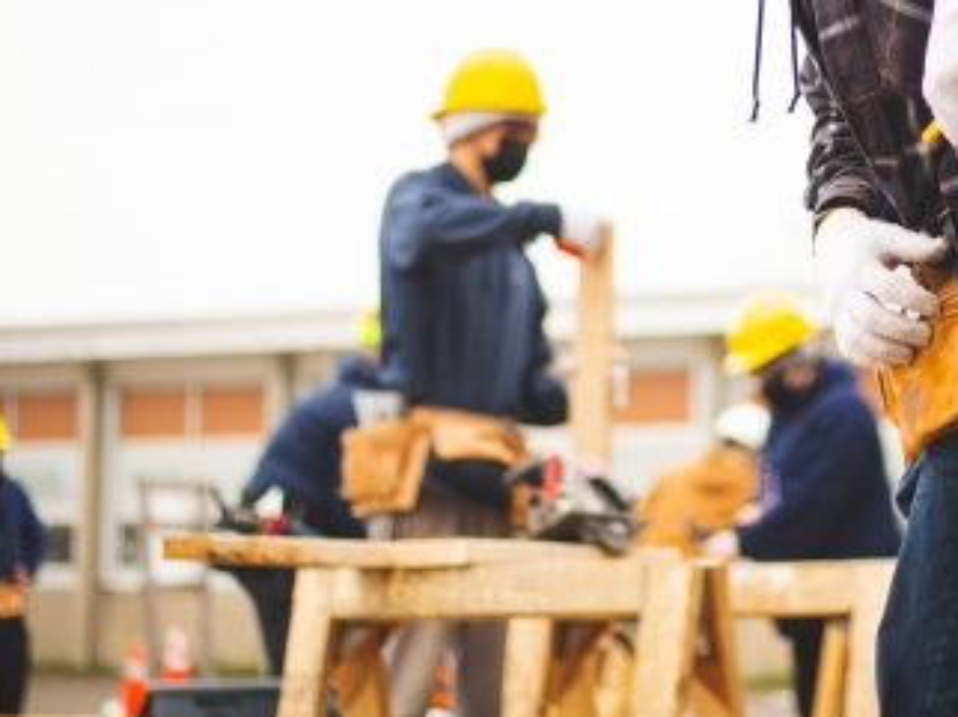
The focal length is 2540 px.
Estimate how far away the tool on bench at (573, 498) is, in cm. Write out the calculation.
Endpoints: (512, 491), (634, 515)
Real size ≈ 35.4 cm
Size in the image = √((634 - 512)² + (515 - 491)²) = 124 px
Depth = focal length · real size / size in the image = 2540 · 35.4 / 124 = 725.1 cm
